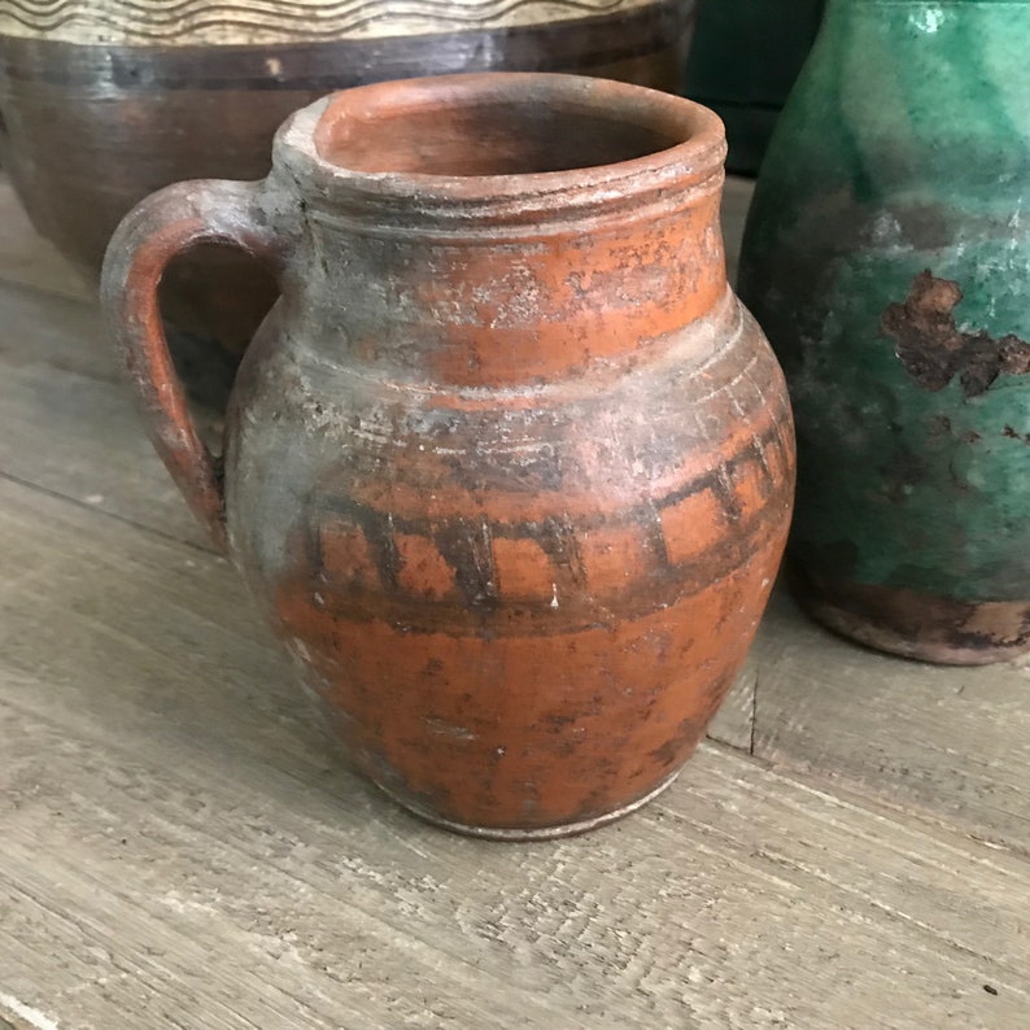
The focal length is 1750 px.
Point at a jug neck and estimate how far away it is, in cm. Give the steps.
Position in the image: (505, 226)
Edge pixels: (306, 226), (719, 226)
Size in pixels = 719 - 306 = 413 px
Real size ≈ 9.7 cm
Depth = focal length × real size / size in pixels = 1750 × 9.7 / 413 = 41.1 cm
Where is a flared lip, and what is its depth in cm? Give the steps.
Position in the image: (507, 188)
Edge pixels: (274, 157), (725, 149)
Size in pixels = √((725 - 274)² + (157 - 149)²) = 451 px
Real size ≈ 10.5 cm
Depth = focal length × real size / size in pixels = 1750 × 10.5 / 451 = 40.7 cm
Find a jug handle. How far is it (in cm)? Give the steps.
Position in the image: (144, 324)
Edge pixels: (180, 184), (214, 542)
Size in pixels = √((214 - 180)² + (542 - 184)²) = 360 px
Real size ≈ 9.1 cm
Depth = focal length × real size / size in pixels = 1750 × 9.1 / 360 = 44.2 cm
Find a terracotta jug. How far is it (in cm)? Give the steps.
Position in the image: (487, 436)
Edge pixels: (404, 83), (585, 825)
Size in pixels = √((585 - 404)² + (825 - 83)²) = 764 px
Real size ≈ 18.5 cm
Depth = focal length × real size / size in pixels = 1750 × 18.5 / 764 = 42.4 cm
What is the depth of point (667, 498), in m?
0.42
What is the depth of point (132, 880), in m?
0.48
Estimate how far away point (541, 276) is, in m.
0.41
